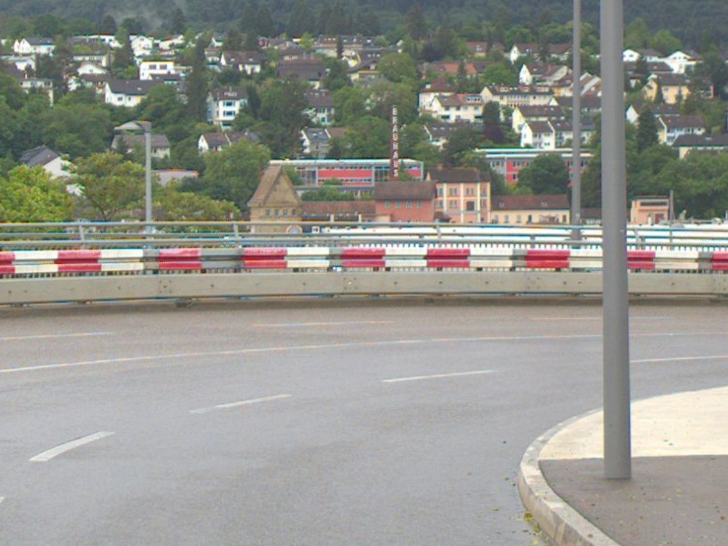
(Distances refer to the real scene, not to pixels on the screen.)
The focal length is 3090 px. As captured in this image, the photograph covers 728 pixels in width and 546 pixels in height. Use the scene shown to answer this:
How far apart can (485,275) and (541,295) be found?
1.32 metres

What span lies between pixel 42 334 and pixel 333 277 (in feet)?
33.6

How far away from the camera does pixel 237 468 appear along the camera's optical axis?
821 inches

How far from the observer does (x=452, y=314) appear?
1826 inches

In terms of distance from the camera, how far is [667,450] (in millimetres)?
21875

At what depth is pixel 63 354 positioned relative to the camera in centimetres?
3491

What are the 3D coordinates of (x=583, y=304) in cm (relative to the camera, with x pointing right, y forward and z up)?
(362, 5150, -53)

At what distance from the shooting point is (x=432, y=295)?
49.9 metres

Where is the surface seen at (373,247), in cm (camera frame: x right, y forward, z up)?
(15, 4909, 40)

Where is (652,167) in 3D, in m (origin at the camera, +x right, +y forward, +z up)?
(1.72, 18.51, 0.62)

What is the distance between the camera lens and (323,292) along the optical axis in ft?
159

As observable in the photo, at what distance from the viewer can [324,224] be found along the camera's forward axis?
160ft

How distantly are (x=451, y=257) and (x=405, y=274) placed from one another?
3.25ft

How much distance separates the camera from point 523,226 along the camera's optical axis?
169ft

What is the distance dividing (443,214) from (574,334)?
24.4 ft

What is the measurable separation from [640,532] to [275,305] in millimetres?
31848

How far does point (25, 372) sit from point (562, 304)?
69.0 feet

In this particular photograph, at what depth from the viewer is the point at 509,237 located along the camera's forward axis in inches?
2017
